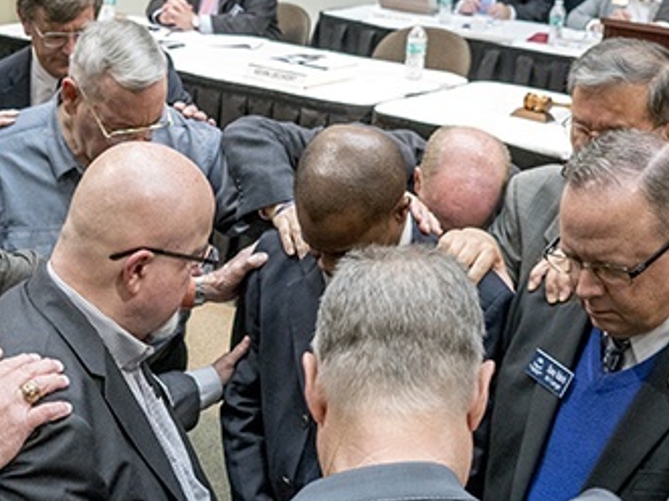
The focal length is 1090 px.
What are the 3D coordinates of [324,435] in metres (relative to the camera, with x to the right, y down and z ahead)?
(-0.01, 0.22, 1.28)

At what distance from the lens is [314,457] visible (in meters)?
2.19

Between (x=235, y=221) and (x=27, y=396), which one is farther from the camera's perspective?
(x=235, y=221)

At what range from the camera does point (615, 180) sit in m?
1.81

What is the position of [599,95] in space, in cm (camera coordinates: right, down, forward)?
(61, -36, 256)

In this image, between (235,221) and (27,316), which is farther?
(235,221)

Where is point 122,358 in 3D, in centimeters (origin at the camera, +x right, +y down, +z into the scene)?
(-33, 17, 167)

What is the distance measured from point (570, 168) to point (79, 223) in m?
0.83

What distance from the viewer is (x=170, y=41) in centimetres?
588

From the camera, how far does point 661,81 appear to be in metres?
2.52

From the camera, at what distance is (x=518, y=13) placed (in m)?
7.84

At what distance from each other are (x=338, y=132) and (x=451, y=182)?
748mm

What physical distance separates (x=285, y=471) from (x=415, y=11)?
571 cm

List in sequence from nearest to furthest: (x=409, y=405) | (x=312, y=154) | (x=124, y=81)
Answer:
(x=409, y=405) → (x=312, y=154) → (x=124, y=81)

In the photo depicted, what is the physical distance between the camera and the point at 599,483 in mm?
1846

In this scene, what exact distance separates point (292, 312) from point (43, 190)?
0.96 meters

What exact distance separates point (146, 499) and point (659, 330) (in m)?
0.90

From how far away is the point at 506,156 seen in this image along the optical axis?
2.89m

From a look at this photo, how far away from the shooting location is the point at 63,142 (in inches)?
110

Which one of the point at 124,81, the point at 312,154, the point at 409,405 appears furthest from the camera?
the point at 124,81

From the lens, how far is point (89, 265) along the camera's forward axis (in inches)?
64.6

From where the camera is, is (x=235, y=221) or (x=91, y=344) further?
(x=235, y=221)

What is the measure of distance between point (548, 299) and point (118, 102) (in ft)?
3.89
